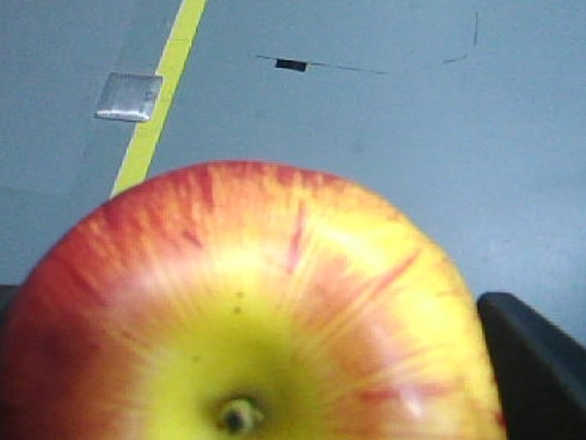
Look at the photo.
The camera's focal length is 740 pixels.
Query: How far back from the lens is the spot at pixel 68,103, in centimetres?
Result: roughly 147.5 cm
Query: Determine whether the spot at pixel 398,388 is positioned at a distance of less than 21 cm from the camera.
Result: yes
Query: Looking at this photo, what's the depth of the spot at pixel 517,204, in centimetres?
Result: roughly 127.4 cm
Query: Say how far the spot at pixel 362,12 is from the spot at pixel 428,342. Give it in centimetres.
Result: roughly 147.8 cm
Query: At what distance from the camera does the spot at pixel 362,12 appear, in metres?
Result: roughly 1.502 m
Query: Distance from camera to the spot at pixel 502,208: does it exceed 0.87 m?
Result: yes
